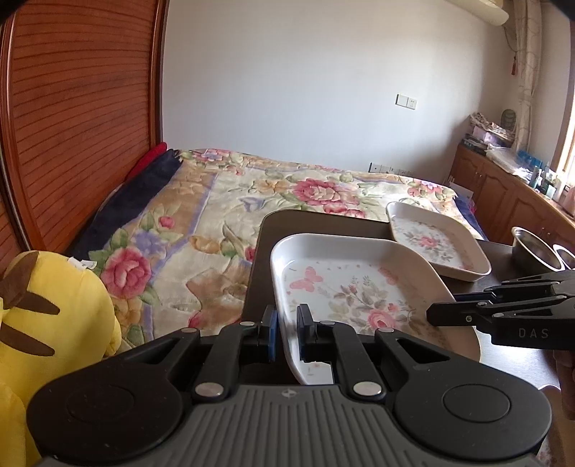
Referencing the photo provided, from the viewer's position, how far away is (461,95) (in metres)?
1.574

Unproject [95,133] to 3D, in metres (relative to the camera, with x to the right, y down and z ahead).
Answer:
(-0.535, -0.320, 0.535)

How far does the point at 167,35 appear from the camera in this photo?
130.2 cm

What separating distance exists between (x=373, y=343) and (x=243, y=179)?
1010mm

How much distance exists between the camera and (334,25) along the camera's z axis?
134.1 centimetres

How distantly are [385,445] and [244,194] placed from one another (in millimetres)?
907

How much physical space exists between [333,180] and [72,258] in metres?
1.053

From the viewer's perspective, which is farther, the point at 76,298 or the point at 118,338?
the point at 118,338

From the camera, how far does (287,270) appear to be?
0.214 meters

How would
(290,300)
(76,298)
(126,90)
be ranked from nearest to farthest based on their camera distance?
(290,300)
(76,298)
(126,90)

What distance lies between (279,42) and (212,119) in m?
0.745

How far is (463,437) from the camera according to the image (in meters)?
0.038

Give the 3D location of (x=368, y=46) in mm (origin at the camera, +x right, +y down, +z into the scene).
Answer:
(541, -1439, 1426)

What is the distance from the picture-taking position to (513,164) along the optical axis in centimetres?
129.6

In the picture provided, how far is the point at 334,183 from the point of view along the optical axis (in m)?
1.137

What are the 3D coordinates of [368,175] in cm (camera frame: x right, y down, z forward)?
(37.7, -37.2, 124.6)

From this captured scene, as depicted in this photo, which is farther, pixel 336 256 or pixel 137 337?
pixel 137 337

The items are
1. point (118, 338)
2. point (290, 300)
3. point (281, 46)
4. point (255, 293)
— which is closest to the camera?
point (290, 300)

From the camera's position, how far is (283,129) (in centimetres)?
181.7

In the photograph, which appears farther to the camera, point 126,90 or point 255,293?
point 126,90

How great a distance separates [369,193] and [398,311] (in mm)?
1012

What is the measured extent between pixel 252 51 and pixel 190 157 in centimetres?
106.9

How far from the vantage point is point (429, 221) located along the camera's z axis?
38.0 centimetres
